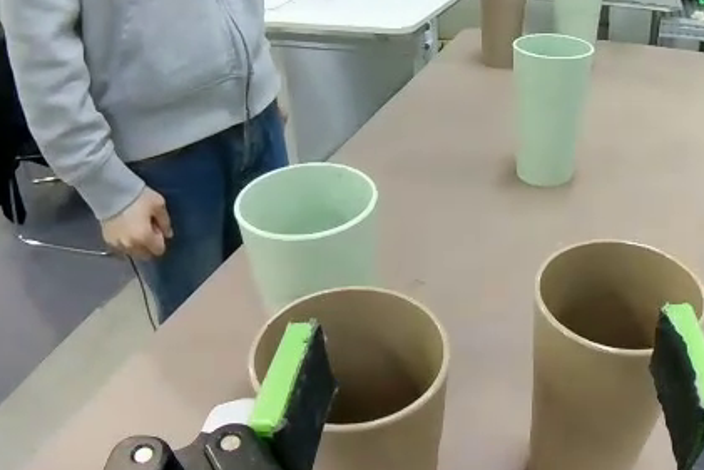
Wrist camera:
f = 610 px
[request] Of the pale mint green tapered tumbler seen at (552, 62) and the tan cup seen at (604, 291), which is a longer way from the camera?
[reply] the pale mint green tapered tumbler
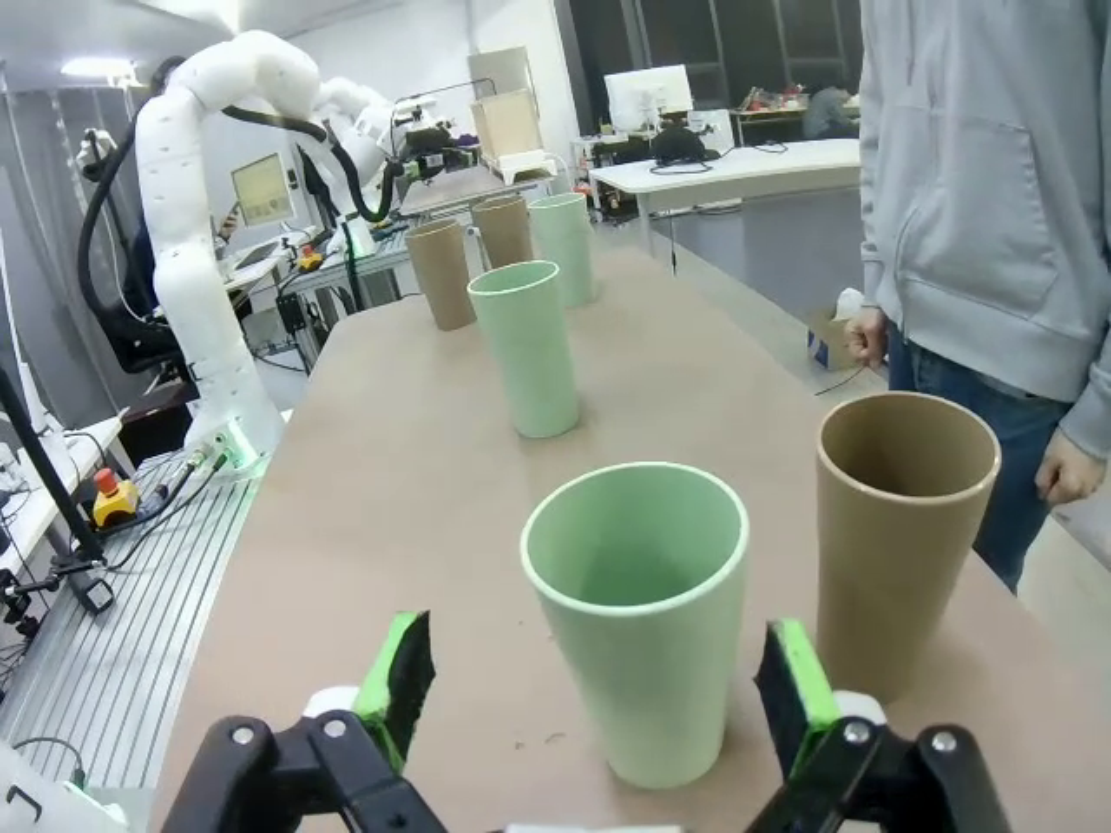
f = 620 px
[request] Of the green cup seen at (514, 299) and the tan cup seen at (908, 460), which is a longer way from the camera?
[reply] the green cup
